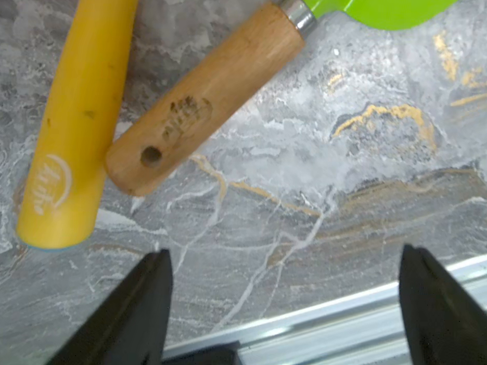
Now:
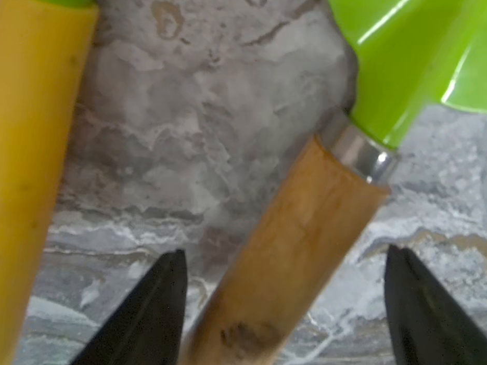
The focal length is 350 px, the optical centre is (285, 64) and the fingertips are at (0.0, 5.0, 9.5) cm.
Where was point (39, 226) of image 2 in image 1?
[116, 100]
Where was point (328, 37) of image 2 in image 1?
out of view
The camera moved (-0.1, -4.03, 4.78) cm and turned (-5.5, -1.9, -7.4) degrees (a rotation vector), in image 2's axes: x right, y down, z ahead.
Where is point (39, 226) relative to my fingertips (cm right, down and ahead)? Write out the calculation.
Same point in image 1: (116, 100)
Lens distortion: small
With the camera's turn undone = (116, 100) rotated by (5.5, 1.9, 7.4) degrees = (129, 45)
Shift in y = 45 - 226 = -181 px
Pixels from centre = 45 - 64 = -19 px
Depth = (focal length * move down - pixels from centre * move ahead) / shift = (350 * (-4.03) - (-19) * 4.78) / (-181) = (-1410.5 - (-90.82)) / (-181) = -1319.68 / (-181) = 7.3 cm
Right of the camera: about -5.1 cm
Down from the camera: about 3.2 cm
From the fingertips = (right, down, depth) - fingertips = (-5.1, 3.2, 7.3) - (0.0, 5.0, 9.5) = (-5.1, -1.8, -2.2) cm
Between the fingers? no
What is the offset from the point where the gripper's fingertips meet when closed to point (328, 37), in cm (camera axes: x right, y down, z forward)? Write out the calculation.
Same point in image 1: out of view, so can't triangulate
Depth by eye: about 8.0 cm
Right of the camera = (x - centre x) * depth / focal length = (328 - 285) * 8.0 / 350 = 1.0 cm
Down from the camera = (y - centre y) * depth / focal length = (37 - 64) * 8.0 / 350 = -0.6 cm
From the fingertips = (right, down, depth) - fingertips = (1.0, -0.6, 8.0) - (0.0, 5.0, 9.5) = (1.0, -5.6, -1.5) cm
Between the fingers? no
